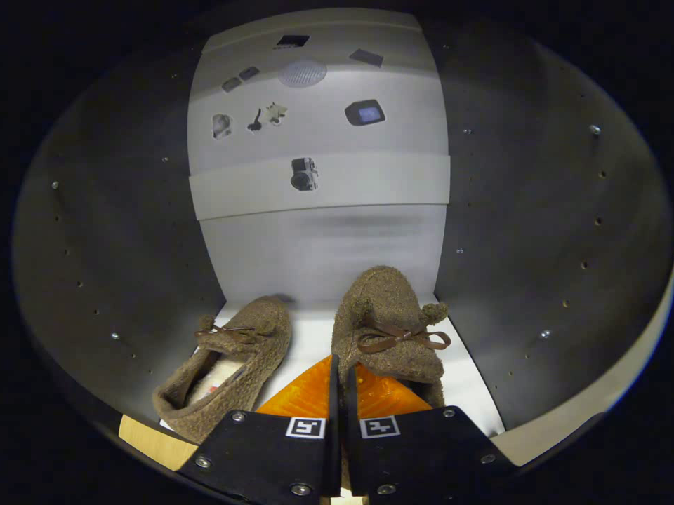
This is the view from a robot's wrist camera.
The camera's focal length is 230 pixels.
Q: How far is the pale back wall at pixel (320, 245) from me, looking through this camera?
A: Around 29.2 centimeters.
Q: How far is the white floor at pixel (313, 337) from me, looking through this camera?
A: Around 26.4 centimeters.
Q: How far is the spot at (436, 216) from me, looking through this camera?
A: Around 27.3 centimeters.
